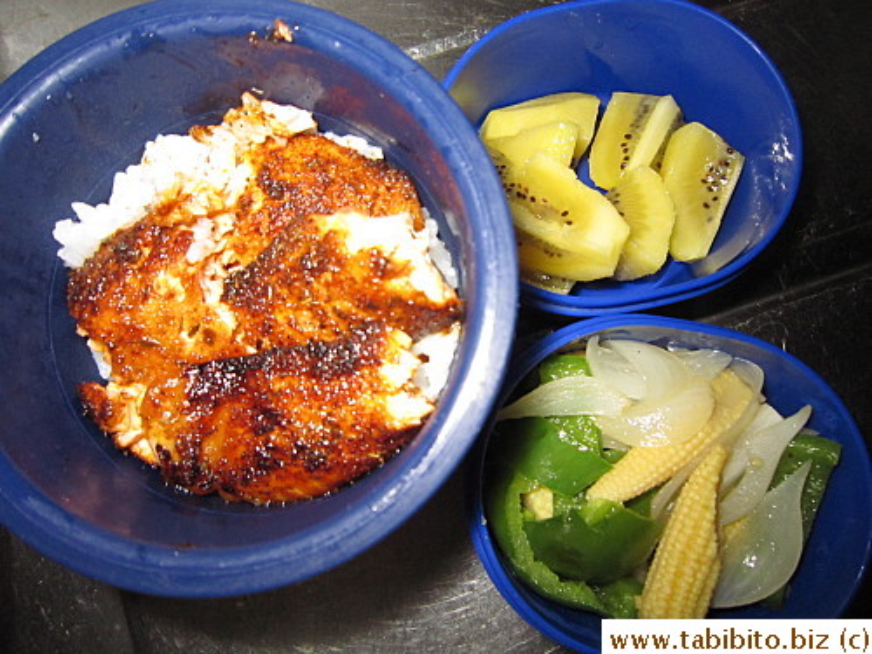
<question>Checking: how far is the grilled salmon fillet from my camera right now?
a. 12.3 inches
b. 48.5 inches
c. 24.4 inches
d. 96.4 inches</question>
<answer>a</answer>
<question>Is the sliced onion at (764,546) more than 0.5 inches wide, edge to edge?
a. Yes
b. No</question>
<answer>a</answer>
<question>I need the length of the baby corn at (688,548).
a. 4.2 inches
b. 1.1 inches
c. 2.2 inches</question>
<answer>c</answer>
